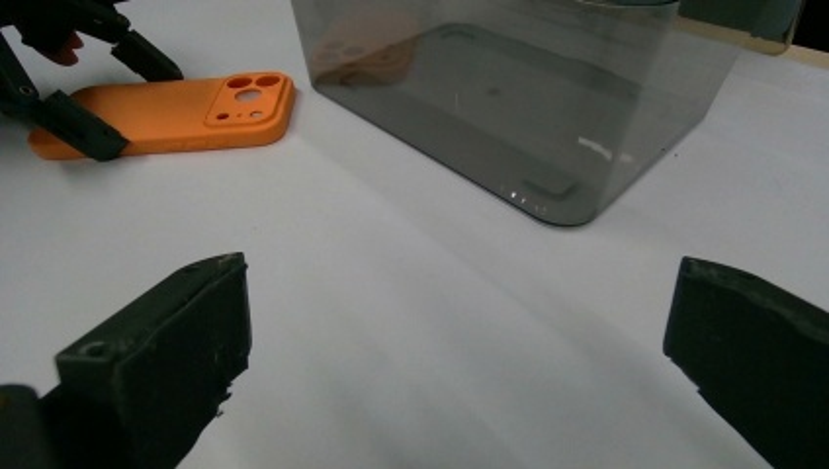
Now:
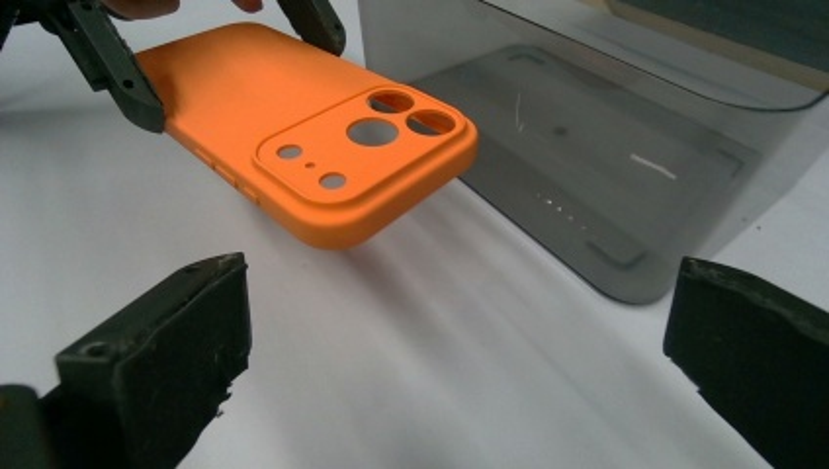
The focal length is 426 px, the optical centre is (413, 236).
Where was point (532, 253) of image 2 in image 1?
[476, 196]
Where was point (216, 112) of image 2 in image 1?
moved
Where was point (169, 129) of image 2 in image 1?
moved
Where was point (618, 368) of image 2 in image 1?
[561, 283]
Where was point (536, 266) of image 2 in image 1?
[480, 207]
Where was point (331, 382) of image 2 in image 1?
[290, 327]
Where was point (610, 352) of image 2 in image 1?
[553, 271]
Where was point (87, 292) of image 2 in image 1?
[31, 277]
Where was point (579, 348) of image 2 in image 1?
[524, 271]
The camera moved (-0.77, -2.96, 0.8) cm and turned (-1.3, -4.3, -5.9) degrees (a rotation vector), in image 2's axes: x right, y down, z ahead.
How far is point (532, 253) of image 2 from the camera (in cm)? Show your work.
Match in image 1: (476, 196)
Lens distortion: small
With the camera's turn undone = (476, 196) rotated by (1.3, 4.3, 5.9) degrees = (514, 194)
Disparity in y = 194 - 253 = -59 px
Pixels from centre = 194 - 236 = -42 px
Depth = (focal length * move down - pixels from centre * move ahead) / disparity = (426 * (-2.96) - (-42) * 0.8) / (-59) = (-1260.96 - (-33.6)) / (-59) = -1227.36 / (-59) = 20.8 cm
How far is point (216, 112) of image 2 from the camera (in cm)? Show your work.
Match in image 1: it moved, so can't triangulate
Depth by eye ≈ 14.8 cm
